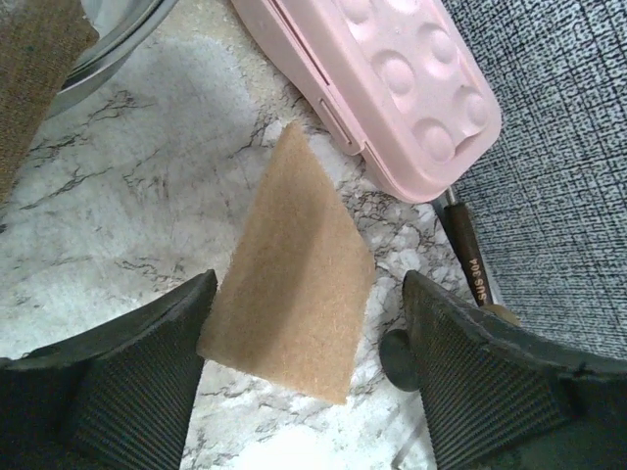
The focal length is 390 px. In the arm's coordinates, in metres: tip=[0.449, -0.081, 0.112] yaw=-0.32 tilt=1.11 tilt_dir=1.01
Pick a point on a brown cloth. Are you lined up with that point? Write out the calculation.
Brown cloth: pixel (44, 33)
Where the gripper would land, going straight down: (238, 293)
Error right in the image ≈ -0.088 m
Error up in the image ≈ 0.070 m
Image right, in the arm's axes = (cos(yaw), sin(yaw)) = (cos(-0.32), sin(-0.32)) = (0.949, -0.315)
Image up, in the arm's axes = (-sin(yaw), cos(yaw)) = (0.315, 0.949)
Move = error right × image right + error up × image up = -0.088 × (0.949, -0.315) + 0.070 × (0.315, 0.949) = (-0.061, 0.094) m
Target = tip + move = (0.449, -0.081) + (-0.061, 0.094) = (0.388, 0.013) m
Length of the move = √((-0.061)² + 0.094²) = 0.112 m
Lined up (within 0.02 m)? 0.112 ≥ 0.02, so no
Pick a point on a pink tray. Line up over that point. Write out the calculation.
Pink tray: pixel (386, 70)
Where the gripper would land, going straight down: (238, 293)
Error right in the image ≈ 0.068 m
Error up in the image ≈ 0.130 m
Image right, in the arm's axes = (cos(yaw), sin(yaw)) = (cos(-0.32), sin(-0.32)) = (0.949, -0.315)
Image up, in the arm's axes = (-sin(yaw), cos(yaw)) = (0.315, 0.949)
Move = error right × image right + error up × image up = 0.068 × (0.949, -0.315) + 0.130 × (0.315, 0.949) = (0.105, 0.102) m
Target = tip + move = (0.449, -0.081) + (0.105, 0.102) = (0.554, 0.021) m
Length of the move = √(0.105² + 0.102²) = 0.146 m
Already lined up (within 0.02 m)? 0.146 ≥ 0.02, so no
